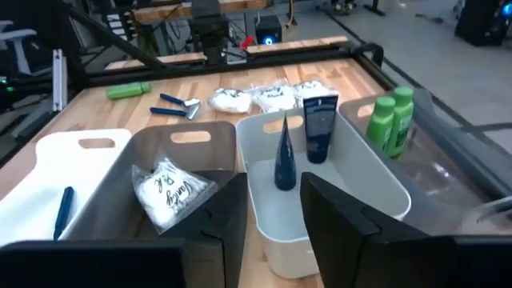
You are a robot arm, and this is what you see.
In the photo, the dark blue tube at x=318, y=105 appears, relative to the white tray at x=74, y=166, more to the right.
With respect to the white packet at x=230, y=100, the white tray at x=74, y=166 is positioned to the left in the frame.
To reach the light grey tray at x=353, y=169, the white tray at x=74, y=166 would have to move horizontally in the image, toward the right.
